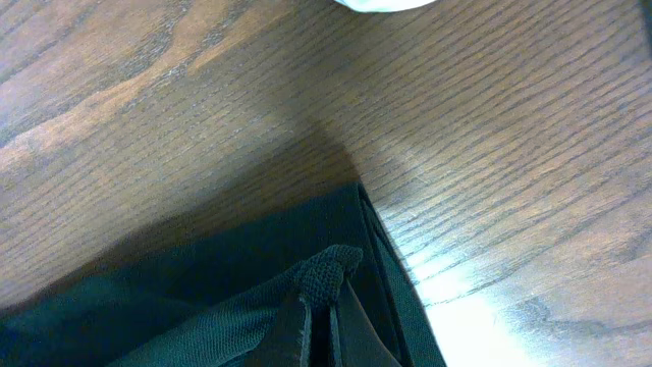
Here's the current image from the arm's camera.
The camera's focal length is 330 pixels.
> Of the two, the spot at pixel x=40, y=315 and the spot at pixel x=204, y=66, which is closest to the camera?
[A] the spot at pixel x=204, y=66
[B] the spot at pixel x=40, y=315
[A]
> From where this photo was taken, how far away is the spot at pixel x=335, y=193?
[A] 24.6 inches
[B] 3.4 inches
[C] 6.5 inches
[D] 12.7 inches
[C]
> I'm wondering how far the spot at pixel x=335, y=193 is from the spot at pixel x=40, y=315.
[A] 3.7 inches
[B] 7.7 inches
[B]
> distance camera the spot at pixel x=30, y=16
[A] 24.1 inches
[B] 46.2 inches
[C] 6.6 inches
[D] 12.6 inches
[C]
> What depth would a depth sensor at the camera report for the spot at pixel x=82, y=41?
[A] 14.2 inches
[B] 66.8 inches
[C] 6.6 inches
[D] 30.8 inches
[C]
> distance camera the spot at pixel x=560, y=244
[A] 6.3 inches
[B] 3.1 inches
[A]
